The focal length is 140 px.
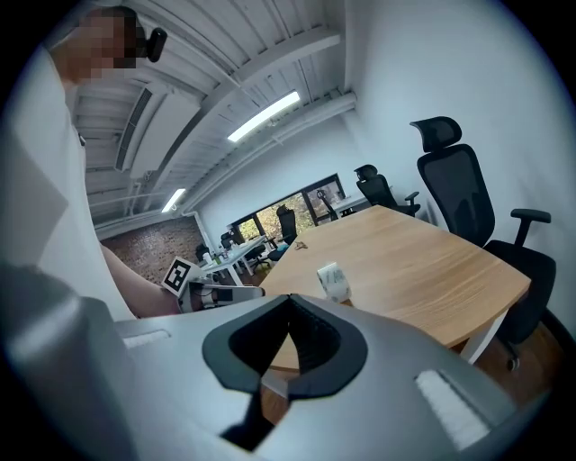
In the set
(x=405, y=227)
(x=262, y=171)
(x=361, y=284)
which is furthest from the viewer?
(x=262, y=171)

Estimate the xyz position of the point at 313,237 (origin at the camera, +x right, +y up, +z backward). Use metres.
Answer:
(0.174, -0.065, -1.000)

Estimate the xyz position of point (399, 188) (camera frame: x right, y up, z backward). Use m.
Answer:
(1.628, 0.596, -1.677)

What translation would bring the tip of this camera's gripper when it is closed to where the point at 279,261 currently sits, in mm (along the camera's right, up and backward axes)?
(-57, -145, -694)

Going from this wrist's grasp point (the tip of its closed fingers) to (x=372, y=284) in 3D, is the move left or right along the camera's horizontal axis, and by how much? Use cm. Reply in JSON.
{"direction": "right", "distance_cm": 22.8}

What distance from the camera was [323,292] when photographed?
1.280 feet

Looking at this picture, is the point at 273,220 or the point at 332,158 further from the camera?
the point at 273,220

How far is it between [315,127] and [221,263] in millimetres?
3039

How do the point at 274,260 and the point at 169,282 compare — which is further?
the point at 274,260

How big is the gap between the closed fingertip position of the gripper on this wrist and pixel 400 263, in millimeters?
402

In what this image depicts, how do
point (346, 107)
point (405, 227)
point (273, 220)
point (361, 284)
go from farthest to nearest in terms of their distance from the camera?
1. point (273, 220)
2. point (346, 107)
3. point (405, 227)
4. point (361, 284)

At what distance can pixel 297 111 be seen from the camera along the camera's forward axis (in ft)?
7.361

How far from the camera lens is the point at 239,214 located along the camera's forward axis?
353.5 centimetres

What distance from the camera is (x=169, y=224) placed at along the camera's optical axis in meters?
3.189

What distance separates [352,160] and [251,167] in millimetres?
2290

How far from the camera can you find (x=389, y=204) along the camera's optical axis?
131.0 cm

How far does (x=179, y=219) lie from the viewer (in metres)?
3.476

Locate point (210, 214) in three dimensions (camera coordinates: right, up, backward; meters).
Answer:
(-2.454, 0.422, -3.822)

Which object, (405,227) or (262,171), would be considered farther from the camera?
(262,171)

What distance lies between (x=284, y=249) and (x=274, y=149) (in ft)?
7.454

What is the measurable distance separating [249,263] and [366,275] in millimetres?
3234

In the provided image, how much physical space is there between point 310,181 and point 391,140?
5.704 feet

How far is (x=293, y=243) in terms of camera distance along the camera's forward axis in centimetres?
104.6

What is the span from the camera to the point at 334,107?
174.7 cm

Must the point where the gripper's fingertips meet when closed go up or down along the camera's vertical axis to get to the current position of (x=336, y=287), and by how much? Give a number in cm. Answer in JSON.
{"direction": "down", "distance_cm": 8.0}

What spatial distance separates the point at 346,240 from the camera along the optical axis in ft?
2.234

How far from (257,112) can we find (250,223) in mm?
2755
